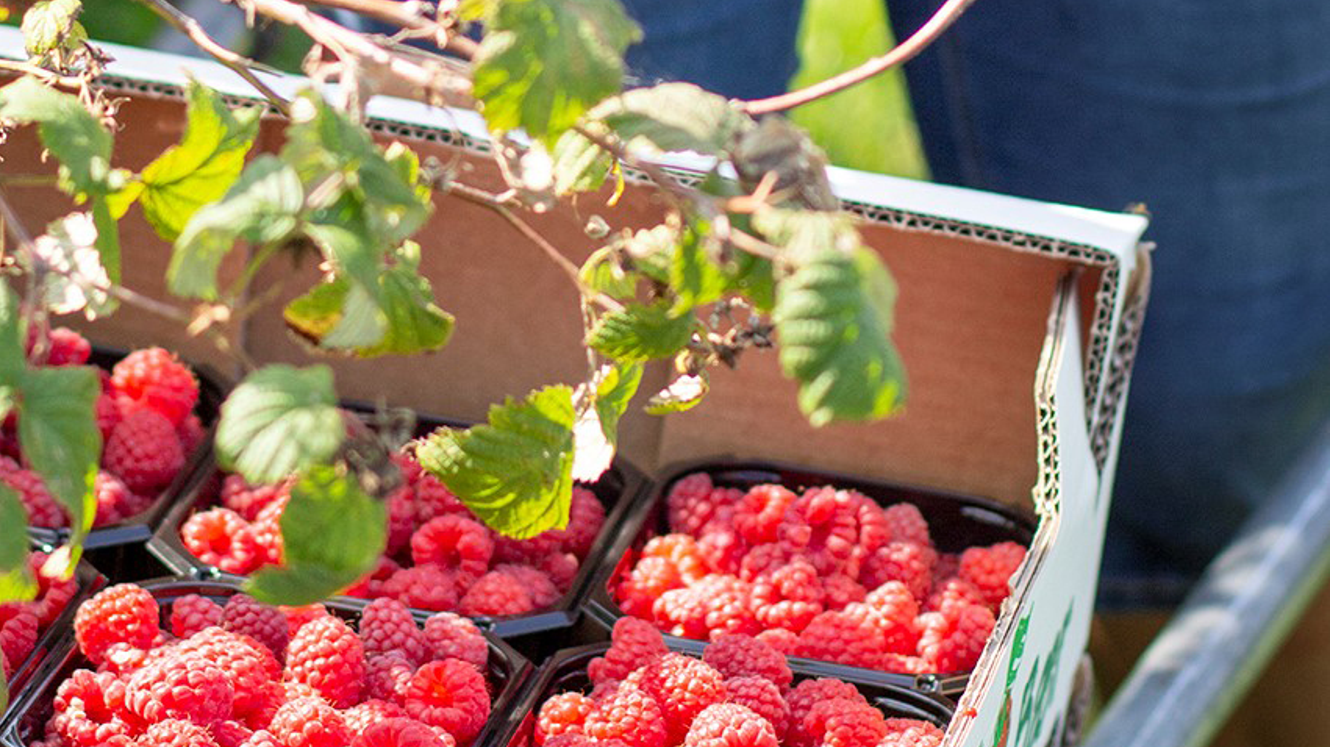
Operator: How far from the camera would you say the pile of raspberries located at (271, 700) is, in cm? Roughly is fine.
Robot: 94 cm.
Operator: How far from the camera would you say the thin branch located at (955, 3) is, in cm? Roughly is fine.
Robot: 75 cm.
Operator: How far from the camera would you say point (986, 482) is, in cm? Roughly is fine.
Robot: 108 cm.
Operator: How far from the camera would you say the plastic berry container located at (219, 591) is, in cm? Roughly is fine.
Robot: 101 cm.
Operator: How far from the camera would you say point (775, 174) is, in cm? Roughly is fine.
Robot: 70 cm.
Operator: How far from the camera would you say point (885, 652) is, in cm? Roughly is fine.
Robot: 101 cm.
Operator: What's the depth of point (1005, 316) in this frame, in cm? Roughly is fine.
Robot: 105 cm.
